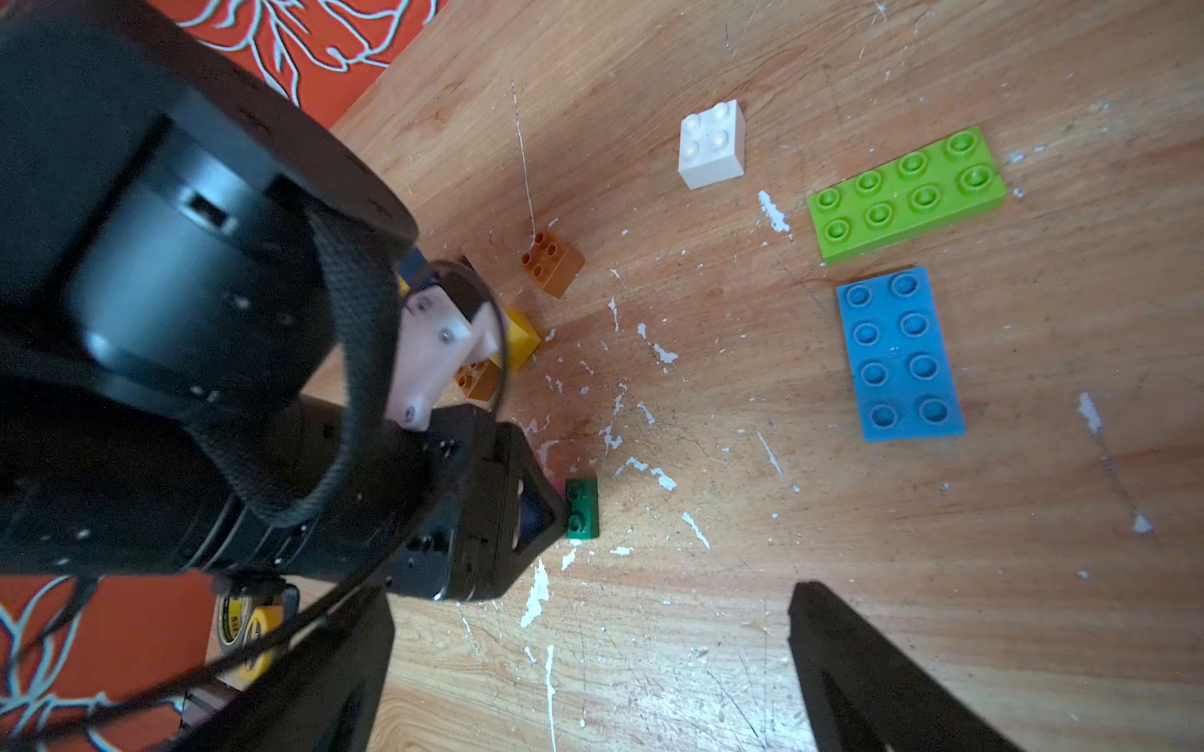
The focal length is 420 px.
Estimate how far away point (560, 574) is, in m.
0.254
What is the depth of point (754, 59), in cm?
24.9
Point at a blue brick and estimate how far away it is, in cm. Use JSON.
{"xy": [909, 405], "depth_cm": 16.6}
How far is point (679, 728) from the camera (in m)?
0.199
